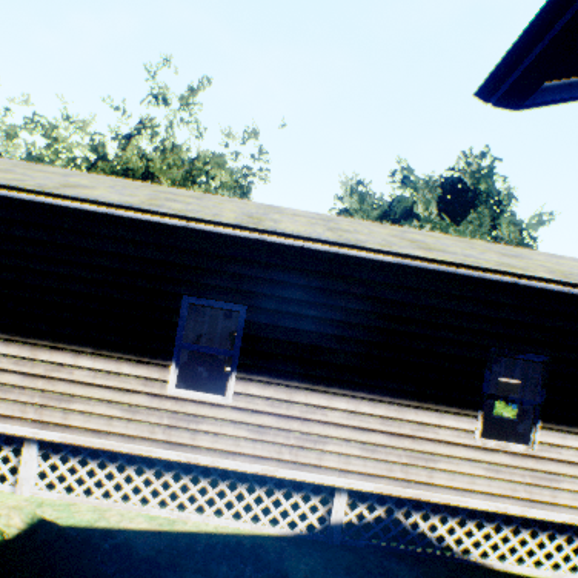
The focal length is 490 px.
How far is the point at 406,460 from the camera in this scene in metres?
7.67

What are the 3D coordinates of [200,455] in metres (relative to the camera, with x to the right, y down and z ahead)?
(-1.41, 2.67, 7.52)

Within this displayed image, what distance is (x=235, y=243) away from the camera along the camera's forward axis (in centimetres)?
793

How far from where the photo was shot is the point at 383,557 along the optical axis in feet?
23.7

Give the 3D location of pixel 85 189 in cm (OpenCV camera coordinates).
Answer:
(-324, -153, 806)

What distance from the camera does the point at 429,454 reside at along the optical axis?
7701mm

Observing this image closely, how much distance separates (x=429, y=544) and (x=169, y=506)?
4568mm

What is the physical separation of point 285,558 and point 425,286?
15.4ft

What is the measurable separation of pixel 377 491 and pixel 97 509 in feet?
14.5

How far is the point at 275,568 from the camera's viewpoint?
244 inches

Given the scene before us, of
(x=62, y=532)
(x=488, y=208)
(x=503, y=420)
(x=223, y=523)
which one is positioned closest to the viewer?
(x=62, y=532)

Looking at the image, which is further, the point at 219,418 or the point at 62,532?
the point at 219,418

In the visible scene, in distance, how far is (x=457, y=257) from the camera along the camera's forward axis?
7.56 meters

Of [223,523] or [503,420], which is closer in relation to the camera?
[223,523]

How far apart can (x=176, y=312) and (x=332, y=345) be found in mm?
2562

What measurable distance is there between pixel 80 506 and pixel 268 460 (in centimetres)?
303

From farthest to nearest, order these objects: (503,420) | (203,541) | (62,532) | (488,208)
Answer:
(488,208)
(503,420)
(203,541)
(62,532)

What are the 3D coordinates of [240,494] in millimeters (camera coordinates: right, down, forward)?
(-964, 4116, 9346)

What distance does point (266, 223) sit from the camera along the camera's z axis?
7.66 meters

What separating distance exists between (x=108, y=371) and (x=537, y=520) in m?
7.38

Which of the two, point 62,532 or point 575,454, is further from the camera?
point 575,454

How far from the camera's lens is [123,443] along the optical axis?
7489 millimetres

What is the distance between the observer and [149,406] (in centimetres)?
760
